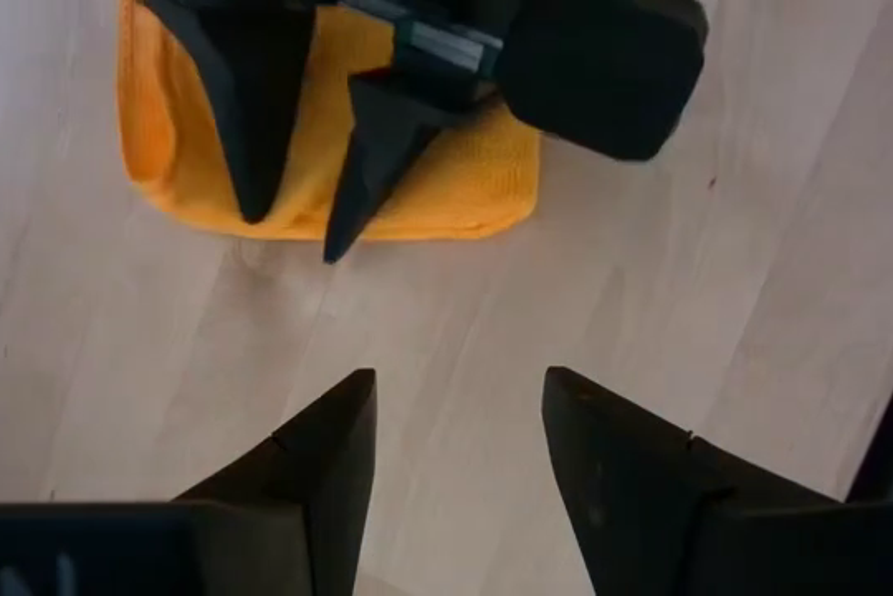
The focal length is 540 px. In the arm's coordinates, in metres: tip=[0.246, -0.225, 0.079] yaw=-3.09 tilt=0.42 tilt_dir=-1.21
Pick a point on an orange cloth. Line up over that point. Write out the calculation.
Orange cloth: at (463, 196)
Going straight down, the gripper lands at: (465, 366)
Error right in the image ≈ 0.000 m
Error up in the image ≈ 0.060 m
Image right, in the arm's axes = (cos(yaw), sin(yaw)) = (cos(-3.09), sin(-3.09)) = (-0.999, -0.052)
Image up, in the arm's axes = (-sin(yaw), cos(yaw)) = (0.052, -0.999)
Move = error right × image right + error up × image up = 0.000 × (-0.999, -0.052) + 0.060 × (0.052, -0.999) = (0.003, -0.060) m
Goal = tip + move = (0.246, -0.225) + (0.003, -0.060) = (0.249, -0.285) m
Distance to move = √(0.003² + (-0.060)²) = 0.060 m
Lined up to begin with (within 0.02 m)? 0.060 ≥ 0.02, so no
